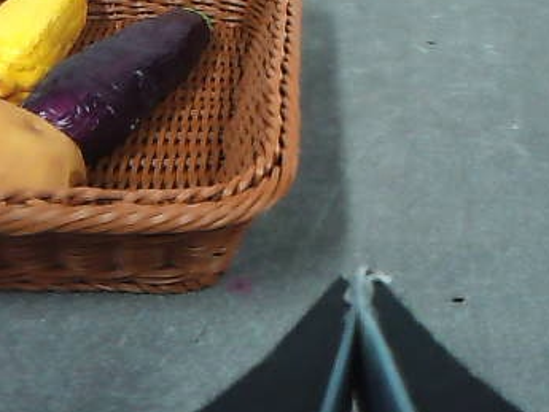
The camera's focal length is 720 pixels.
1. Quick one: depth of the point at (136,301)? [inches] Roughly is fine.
11
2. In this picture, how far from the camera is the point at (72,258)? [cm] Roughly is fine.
27
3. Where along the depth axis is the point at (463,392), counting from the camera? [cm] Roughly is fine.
9
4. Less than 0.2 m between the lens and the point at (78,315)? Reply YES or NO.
NO
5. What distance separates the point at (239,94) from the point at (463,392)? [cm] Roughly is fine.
32
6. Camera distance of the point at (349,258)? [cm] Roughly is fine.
31
